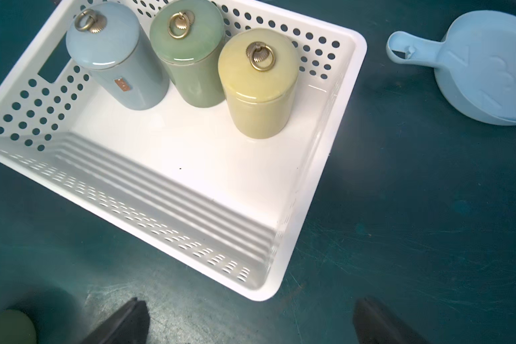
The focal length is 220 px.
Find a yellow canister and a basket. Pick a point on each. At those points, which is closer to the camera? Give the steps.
Yellow canister: pixel (258, 63), depth ~ 21.2 cm
Basket: pixel (208, 192), depth ~ 28.5 cm
Compare the depths: 21.2 < 28.5
Closer to the camera: yellow canister
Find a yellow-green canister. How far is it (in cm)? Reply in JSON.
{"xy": [188, 27], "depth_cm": 22.5}
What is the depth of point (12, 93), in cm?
23.7
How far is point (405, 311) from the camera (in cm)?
24.2
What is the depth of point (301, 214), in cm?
20.0
